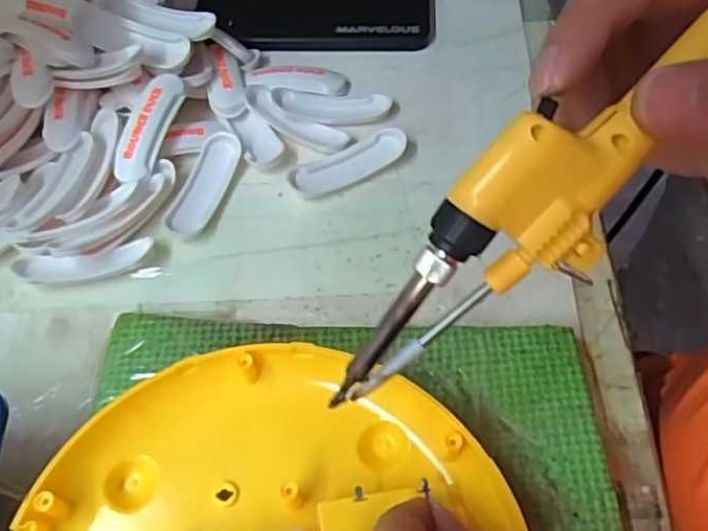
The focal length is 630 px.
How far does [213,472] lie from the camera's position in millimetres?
250

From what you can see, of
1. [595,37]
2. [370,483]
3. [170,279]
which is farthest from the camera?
[170,279]

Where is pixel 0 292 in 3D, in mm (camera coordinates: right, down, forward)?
(-185, 14, 323)

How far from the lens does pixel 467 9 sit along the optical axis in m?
0.44

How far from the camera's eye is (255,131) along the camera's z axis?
0.37 meters

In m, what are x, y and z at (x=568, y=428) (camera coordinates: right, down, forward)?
(0.090, 0.068, 0.266)

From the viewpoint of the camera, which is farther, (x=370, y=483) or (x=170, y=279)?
(x=170, y=279)

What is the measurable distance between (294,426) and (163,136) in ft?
0.62

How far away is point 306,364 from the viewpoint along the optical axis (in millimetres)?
260

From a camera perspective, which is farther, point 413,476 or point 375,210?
point 375,210

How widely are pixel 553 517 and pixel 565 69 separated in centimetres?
17.1

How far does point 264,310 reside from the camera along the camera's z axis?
318mm

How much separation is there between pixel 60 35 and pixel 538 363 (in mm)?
311

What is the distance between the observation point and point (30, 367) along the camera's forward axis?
30.3cm

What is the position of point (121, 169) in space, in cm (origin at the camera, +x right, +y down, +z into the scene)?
(-12.8, -5.3, 34.4)

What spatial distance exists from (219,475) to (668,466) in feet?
0.63

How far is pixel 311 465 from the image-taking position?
251 mm

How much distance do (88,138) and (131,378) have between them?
0.15 m

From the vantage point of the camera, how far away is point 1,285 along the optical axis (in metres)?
0.33

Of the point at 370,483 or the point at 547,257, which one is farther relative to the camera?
the point at 370,483

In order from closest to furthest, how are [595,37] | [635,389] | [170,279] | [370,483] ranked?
[595,37], [370,483], [635,389], [170,279]

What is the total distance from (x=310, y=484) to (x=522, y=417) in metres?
0.09

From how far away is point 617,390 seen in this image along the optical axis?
0.958ft
